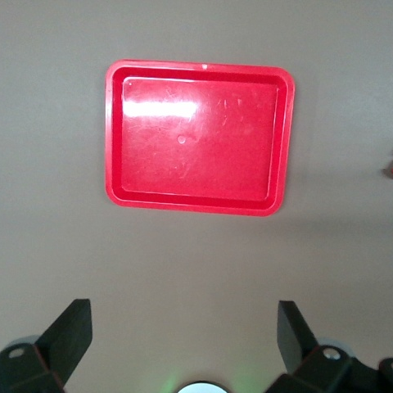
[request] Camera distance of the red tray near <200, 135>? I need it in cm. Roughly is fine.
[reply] 60 centimeters, roughly.
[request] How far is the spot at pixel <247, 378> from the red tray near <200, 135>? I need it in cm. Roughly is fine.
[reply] About 54 centimeters apart.
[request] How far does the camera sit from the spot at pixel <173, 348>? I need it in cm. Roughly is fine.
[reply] About 69 centimeters.
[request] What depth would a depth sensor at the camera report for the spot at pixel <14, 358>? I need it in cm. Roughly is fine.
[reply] Close to 10 centimeters.
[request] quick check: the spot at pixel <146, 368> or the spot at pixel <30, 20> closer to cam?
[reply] The spot at pixel <30, 20> is the nearer one.
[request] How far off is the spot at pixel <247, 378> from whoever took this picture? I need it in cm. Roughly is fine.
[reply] Roughly 69 centimeters.
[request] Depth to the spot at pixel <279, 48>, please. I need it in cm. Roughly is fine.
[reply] 56 centimeters from the camera.
